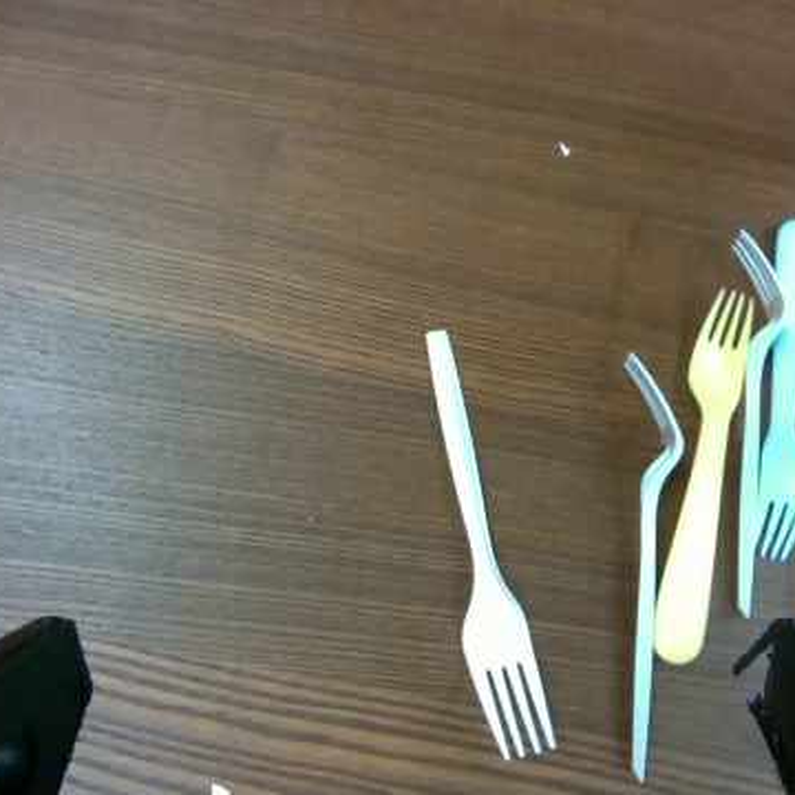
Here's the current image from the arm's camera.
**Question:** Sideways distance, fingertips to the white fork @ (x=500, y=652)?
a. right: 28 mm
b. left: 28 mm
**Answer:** a.

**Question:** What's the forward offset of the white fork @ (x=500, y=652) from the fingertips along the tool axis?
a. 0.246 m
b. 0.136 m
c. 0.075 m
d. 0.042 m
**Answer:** b.

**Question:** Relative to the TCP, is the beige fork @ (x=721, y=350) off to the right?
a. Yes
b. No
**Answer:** a.

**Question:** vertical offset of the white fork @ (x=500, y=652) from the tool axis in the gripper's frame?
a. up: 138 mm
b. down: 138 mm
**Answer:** b.

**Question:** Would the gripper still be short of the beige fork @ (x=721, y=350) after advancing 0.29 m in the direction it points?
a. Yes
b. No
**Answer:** b.

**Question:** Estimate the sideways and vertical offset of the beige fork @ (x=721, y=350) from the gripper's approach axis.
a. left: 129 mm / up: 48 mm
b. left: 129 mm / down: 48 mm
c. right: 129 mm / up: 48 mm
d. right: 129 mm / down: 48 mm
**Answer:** d.

